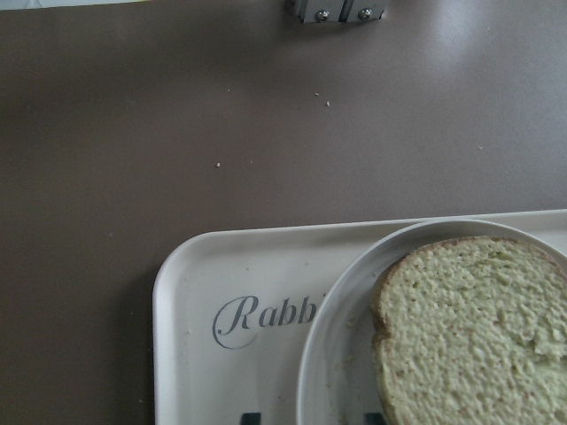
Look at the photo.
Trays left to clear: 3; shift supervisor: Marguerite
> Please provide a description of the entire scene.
A white tray with dark decorative lettering rests on a dark brown surface, and a pale round dish sits on the tray. The dish holds a slice of bread with a pale, slightly greenish face and a brown crust. Part of a metal fixture with two screws is visible at the top edge, and a few small crumbs are scattered on the surface.
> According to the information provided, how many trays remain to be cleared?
There are 3 trays left to clear.
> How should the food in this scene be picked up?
The slice of bread should be gripped gently by its crust so that it is not crushed or torn.
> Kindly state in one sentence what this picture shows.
The picture shows a slice of bread in a pale round dish on a white tray, which is placed on a dark brown surface.
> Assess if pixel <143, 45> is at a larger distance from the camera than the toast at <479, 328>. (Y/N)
Y.
